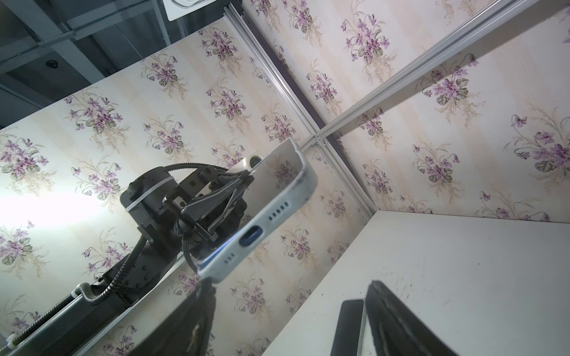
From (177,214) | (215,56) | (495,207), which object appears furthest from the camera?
(215,56)

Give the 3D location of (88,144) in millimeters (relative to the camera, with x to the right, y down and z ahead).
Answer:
(-593, -88, 589)

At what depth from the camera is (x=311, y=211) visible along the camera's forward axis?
31.69 inches

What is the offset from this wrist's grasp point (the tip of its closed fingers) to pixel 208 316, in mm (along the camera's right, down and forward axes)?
(-34, 7, -7)

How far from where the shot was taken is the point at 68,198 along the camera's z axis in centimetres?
56.3

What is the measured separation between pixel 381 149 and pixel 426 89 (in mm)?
234

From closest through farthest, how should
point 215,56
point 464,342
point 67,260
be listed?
point 464,342 < point 67,260 < point 215,56

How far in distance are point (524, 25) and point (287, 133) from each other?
61.6 cm

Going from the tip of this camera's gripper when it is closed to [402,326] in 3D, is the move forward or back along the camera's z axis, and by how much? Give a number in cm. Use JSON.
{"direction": "back", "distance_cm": 2.8}

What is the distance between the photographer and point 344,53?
0.59 meters

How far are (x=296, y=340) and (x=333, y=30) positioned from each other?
2.765ft

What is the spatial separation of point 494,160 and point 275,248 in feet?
2.14

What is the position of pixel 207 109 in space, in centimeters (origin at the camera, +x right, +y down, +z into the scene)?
(-29.2, -22.1, 71.3)

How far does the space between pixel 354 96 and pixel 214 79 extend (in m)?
0.50

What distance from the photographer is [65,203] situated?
1.835ft

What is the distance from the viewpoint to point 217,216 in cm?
23.4

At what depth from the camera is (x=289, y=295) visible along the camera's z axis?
0.74 metres

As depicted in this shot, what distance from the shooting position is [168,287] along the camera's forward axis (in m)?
0.62

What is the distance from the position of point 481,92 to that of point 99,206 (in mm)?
988

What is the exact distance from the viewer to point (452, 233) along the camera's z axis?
51.0 cm

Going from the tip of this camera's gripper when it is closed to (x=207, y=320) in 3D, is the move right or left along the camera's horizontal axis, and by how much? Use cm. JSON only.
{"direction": "left", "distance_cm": 3.4}

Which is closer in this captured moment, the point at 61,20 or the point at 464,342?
the point at 464,342

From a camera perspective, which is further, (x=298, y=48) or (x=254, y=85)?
(x=254, y=85)

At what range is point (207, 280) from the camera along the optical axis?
9.1 cm

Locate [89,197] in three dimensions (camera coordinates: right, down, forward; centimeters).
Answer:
(-57.7, 5.7, 57.9)

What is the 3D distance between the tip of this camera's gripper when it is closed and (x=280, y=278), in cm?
71.0

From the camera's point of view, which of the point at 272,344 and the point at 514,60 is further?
the point at 272,344
